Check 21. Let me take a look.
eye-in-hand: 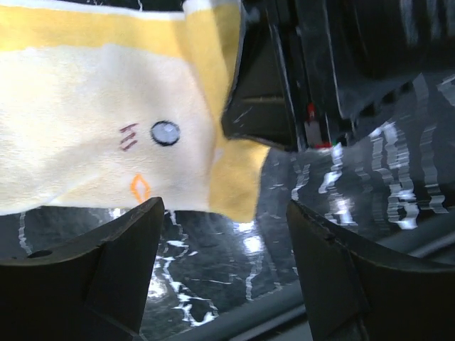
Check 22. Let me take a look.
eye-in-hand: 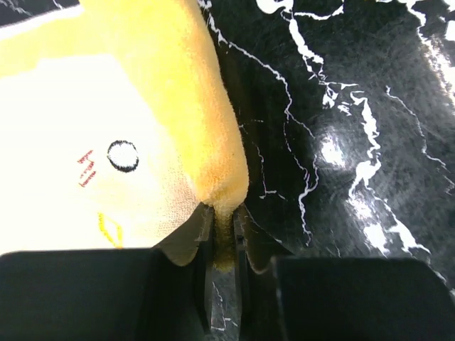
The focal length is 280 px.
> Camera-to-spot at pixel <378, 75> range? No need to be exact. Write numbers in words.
Thirteen centimetres
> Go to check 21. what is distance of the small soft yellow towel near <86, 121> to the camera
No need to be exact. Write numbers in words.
Nineteen centimetres
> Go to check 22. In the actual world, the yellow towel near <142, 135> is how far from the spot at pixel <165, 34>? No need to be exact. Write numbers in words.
Five centimetres
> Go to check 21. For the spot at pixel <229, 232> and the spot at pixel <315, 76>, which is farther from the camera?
The spot at pixel <229, 232>
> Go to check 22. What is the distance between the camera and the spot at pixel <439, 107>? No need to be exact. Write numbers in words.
Thirteen centimetres
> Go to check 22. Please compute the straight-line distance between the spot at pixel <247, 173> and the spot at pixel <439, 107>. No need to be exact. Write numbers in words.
Ten centimetres
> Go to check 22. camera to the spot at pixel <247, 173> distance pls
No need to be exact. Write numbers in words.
Thirteen centimetres
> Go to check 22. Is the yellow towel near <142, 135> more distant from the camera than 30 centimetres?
No
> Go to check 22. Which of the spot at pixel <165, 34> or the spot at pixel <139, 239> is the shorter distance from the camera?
The spot at pixel <165, 34>
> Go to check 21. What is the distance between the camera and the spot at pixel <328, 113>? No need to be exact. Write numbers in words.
Ten centimetres
